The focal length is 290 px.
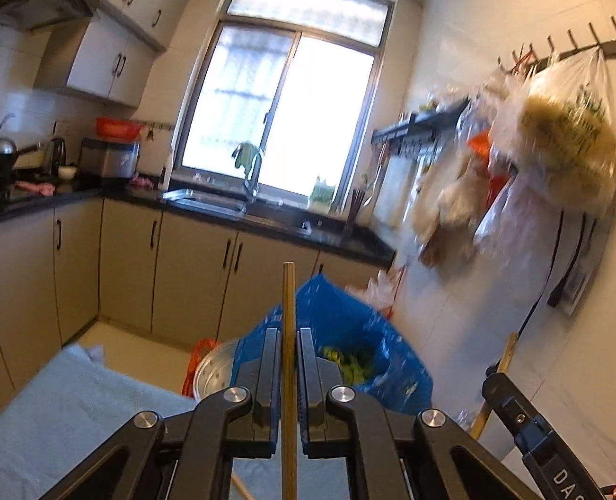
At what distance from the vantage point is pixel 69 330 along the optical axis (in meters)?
1.040

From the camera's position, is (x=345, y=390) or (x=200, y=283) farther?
(x=200, y=283)

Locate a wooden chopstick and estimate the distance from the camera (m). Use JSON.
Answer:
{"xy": [289, 372], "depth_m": 0.108}

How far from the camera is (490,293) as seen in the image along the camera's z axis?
0.621 meters

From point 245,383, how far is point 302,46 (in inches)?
81.93

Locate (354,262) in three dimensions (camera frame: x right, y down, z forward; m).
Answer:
(0.209, 0.058, 1.306)

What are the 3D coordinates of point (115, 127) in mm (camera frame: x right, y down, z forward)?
(-1106, -737, 1319)

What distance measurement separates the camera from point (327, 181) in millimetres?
1834

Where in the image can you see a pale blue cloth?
[53,419]

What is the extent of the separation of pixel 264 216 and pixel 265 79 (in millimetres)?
1017

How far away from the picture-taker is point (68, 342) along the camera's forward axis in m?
1.033

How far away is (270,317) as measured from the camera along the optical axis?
58.3cm

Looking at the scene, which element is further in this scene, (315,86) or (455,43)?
(315,86)

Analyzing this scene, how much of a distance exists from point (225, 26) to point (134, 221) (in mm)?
1510

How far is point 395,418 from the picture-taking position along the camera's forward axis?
0.238ft

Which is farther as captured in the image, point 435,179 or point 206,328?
point 206,328

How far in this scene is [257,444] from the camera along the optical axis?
6.5cm

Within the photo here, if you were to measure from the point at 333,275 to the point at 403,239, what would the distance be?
1.168 ft

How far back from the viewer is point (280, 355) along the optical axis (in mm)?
103
